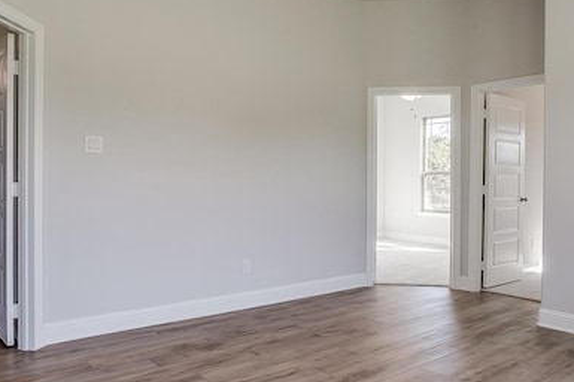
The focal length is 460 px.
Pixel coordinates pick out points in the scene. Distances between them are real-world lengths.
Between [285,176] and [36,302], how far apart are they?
7.86 ft

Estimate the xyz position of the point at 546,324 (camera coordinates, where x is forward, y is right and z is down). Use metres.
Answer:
(3.93, 2.08, 1.07)

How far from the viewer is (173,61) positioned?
12.2 ft

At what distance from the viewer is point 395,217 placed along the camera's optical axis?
9222mm

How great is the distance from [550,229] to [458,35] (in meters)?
2.37

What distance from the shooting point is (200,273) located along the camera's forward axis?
3936 mm

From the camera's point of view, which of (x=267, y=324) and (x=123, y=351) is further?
(x=267, y=324)

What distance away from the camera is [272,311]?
4.19m

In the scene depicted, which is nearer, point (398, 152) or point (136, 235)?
point (136, 235)

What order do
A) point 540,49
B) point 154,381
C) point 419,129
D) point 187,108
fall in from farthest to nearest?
point 419,129, point 540,49, point 187,108, point 154,381

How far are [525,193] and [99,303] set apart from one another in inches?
200

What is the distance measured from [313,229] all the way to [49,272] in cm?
253

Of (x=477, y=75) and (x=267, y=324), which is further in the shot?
(x=477, y=75)

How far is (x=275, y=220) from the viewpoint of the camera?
4446 mm

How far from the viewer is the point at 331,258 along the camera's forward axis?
4935mm

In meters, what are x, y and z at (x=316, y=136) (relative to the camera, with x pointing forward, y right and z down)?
(4.77, 0.30, -0.56)

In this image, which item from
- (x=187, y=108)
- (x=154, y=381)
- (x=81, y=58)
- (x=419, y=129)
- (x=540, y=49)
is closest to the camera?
(x=154, y=381)

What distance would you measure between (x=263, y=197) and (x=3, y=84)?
7.58 ft

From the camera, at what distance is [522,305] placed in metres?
4.59

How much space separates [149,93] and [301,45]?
5.82 ft

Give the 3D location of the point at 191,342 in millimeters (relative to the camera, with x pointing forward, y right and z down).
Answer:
(3338, -696, 1091)

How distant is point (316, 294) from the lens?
4.75 meters

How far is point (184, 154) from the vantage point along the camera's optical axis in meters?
3.79
